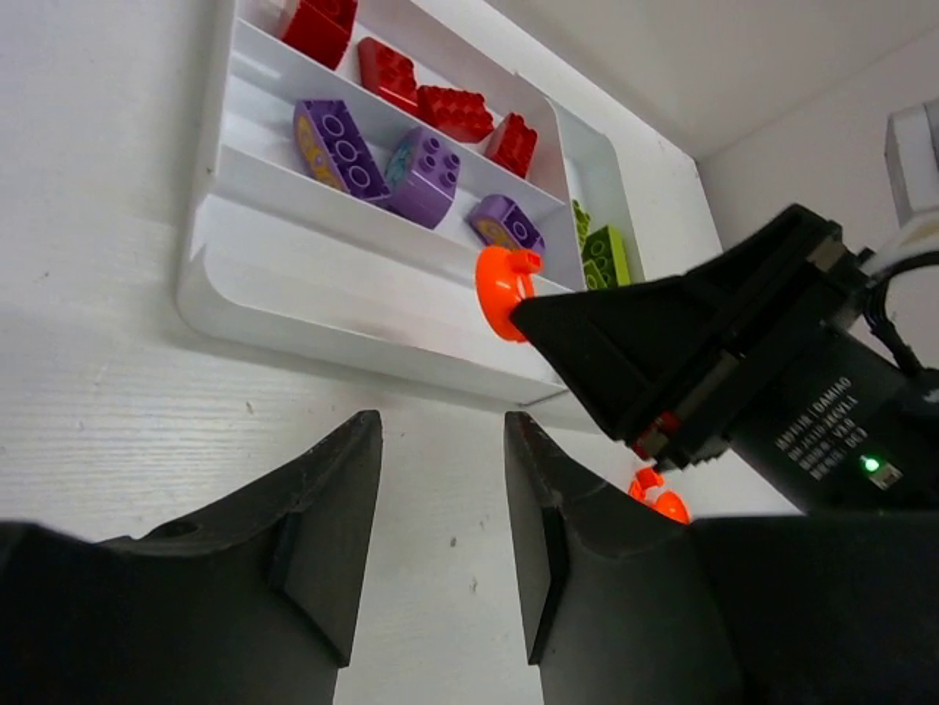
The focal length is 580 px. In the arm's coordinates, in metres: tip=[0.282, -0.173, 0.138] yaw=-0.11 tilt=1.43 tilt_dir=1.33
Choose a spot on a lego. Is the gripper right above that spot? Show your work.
Lego: at (421, 172)
Going straight down, the gripper lands at: (245, 515)
Gap right in the picture ≈ 0.049 m
Gap up in the picture ≈ 0.194 m
Picture right, in the arm's axes = (cos(yaw), sin(yaw)) = (cos(-0.11), sin(-0.11)) = (0.994, -0.110)
Picture up, in the arm's axes = (-sin(yaw), cos(yaw)) = (0.110, 0.994)
Move = gap right * picture right + gap up * picture up = 0.049 * (0.994, -0.110) + 0.194 * (0.110, 0.994) = (0.070, 0.187) m
Target = tip + move = (0.282, -0.173) + (0.070, 0.187) = (0.352, 0.014) m
Distance to move = sqrt(0.070^2 + 0.187^2) = 0.200 m
Lined up (within 0.02 m)? 0.200 >= 0.02, so no
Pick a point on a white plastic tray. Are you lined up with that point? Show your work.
White plastic tray: at (298, 268)
Going straight down, the gripper lands at: (245, 515)
Gap right in the picture ≈ 0.003 m
Gap up in the picture ≈ 0.126 m
Picture right, in the arm's axes = (cos(yaw), sin(yaw)) = (cos(-0.11), sin(-0.11)) = (0.994, -0.110)
Picture up, in the arm's axes = (-sin(yaw), cos(yaw)) = (0.110, 0.994)
Move = gap right * picture right + gap up * picture up = 0.003 * (0.994, -0.110) + 0.126 * (0.110, 0.994) = (0.017, 0.125) m
Target = tip + move = (0.282, -0.173) + (0.017, 0.125) = (0.299, -0.048) m
Distance to move = sqrt(0.017^2 + 0.125^2) = 0.126 m
Lined up (within 0.02 m)? 0.126 >= 0.02, so no
